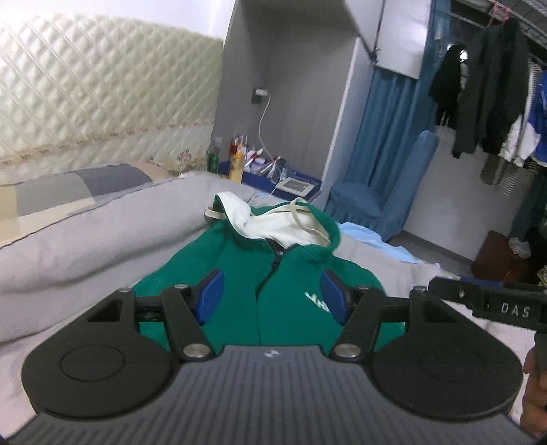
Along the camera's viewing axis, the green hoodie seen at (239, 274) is 40 cm out.
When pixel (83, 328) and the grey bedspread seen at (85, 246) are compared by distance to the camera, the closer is pixel (83, 328).
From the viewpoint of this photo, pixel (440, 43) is 105 cm away.
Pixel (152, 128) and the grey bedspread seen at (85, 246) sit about 54 cm from each other.
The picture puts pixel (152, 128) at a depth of 72 cm.
